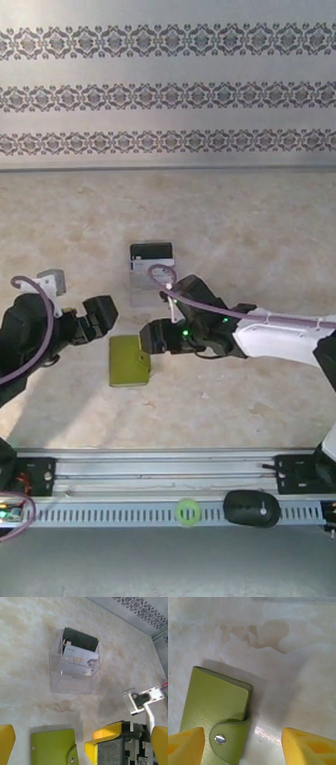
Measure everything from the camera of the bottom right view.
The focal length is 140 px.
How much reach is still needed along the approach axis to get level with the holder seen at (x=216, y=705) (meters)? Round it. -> The approach depth from the fingertips to the holder seen at (x=216, y=705) is about 0.04 m.
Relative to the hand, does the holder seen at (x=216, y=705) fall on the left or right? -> To bring the tool in line with the holder seen at (x=216, y=705), nudge it left.
